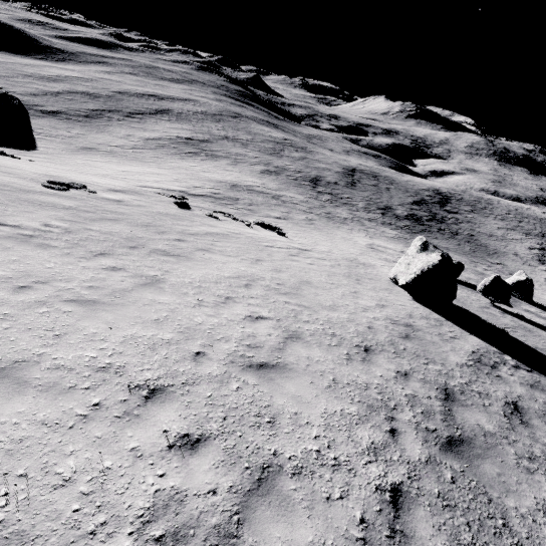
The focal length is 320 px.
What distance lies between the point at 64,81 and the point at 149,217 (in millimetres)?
86520

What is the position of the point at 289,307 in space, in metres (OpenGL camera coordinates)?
(0.50, -1.05, -9.90)

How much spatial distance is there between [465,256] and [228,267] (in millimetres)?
39798

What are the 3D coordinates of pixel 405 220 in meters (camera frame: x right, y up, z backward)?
(19.09, 7.65, -46.74)

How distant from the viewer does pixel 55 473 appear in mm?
3729

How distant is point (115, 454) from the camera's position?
4.17 metres

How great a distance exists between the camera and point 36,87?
6400 centimetres

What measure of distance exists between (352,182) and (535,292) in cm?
3100

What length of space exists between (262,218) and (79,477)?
22.5 meters

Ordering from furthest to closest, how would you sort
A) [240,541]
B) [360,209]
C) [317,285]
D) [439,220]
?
1. [439,220]
2. [360,209]
3. [317,285]
4. [240,541]

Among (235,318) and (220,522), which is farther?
(235,318)

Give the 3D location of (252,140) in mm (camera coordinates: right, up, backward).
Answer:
(-4230, 27235, -64918)

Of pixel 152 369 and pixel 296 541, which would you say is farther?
pixel 152 369

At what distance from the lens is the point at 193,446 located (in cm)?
465

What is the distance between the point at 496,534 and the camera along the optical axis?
5.24 metres

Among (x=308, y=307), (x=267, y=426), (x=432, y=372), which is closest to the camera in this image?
(x=267, y=426)

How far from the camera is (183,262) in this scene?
1071 centimetres

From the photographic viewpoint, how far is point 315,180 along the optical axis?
50979 millimetres

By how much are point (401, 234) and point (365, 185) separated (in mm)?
19204

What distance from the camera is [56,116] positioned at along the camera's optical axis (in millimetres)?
51363

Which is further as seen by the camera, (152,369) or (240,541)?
(152,369)

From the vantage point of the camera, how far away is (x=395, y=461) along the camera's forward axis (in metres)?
5.75

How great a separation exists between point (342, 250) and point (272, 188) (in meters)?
19.8
